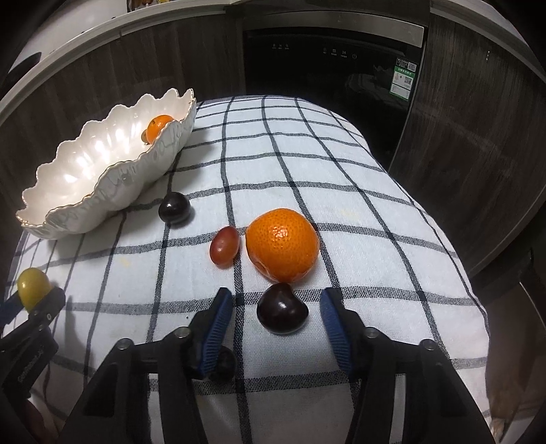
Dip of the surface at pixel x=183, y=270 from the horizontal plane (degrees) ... 0
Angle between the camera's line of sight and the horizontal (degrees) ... 50
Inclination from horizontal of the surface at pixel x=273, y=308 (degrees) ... 21
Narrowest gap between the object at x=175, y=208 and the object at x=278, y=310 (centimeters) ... 9.5
